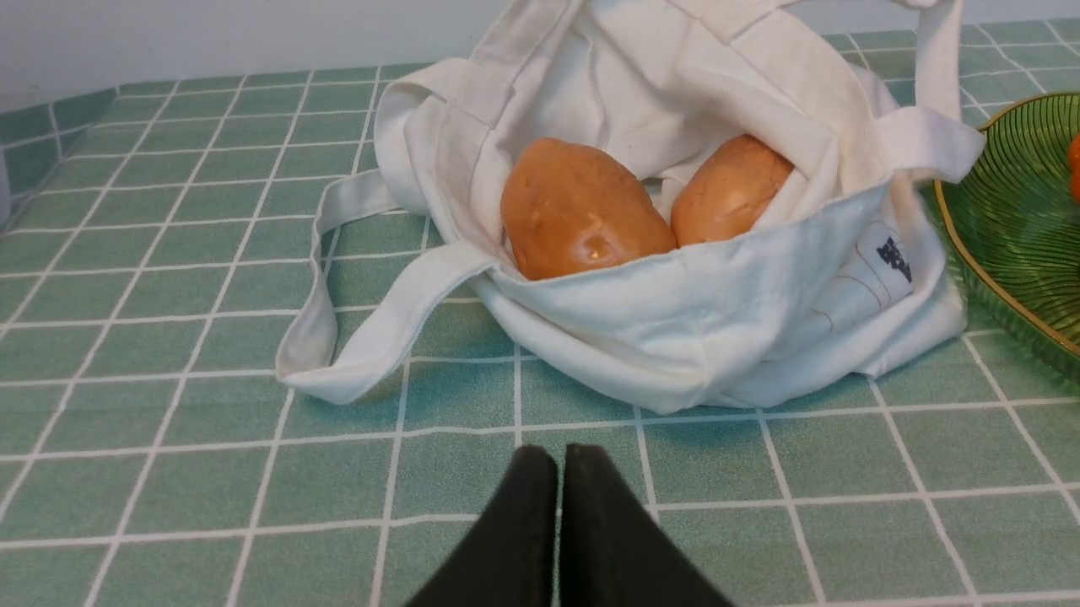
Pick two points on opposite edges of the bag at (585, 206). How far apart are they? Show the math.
Physical size ≈ 28.5 cm
Opposite edges: (322, 206), (923, 206)
Size in pixels = 923 − 322 = 601 px
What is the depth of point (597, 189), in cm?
31.3
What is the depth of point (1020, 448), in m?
0.280
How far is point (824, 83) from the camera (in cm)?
30.9
